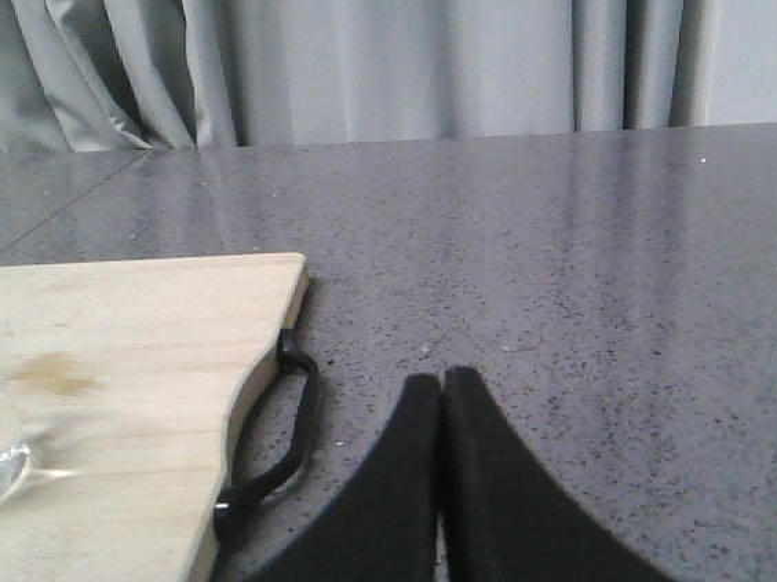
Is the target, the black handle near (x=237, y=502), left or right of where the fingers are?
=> Left
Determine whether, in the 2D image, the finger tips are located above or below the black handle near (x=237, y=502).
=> Above
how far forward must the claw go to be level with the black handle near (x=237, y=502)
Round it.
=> 7 centimeters
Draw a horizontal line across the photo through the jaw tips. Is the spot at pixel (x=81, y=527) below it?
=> Yes
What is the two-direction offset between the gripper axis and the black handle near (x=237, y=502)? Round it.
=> Left 7 centimeters; down 8 centimeters
